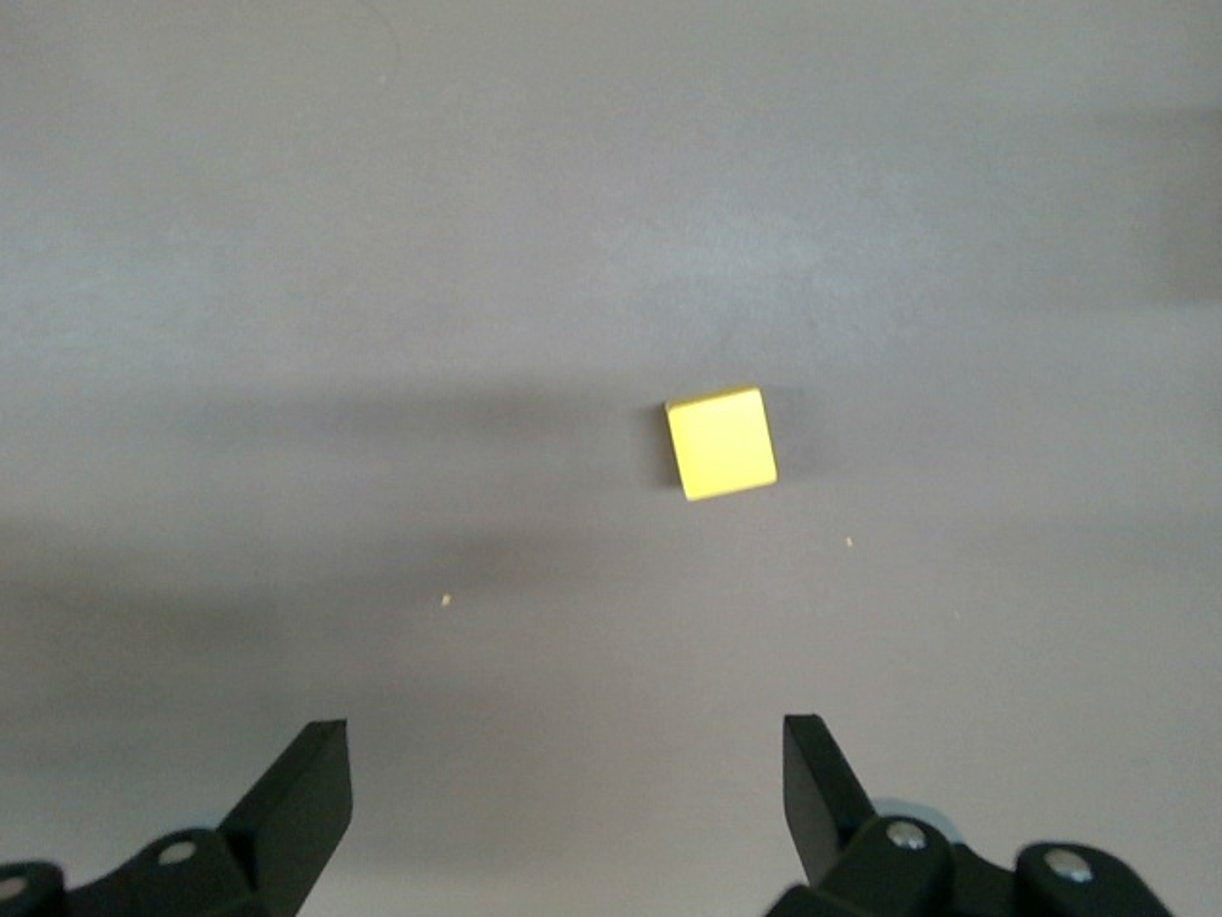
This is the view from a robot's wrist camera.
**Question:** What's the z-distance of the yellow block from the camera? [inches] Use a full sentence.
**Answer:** Relative to the camera, the yellow block sits at a depth of 14.9 inches.

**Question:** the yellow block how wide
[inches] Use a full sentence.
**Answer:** The estimated width of the yellow block is 1.9 inches.

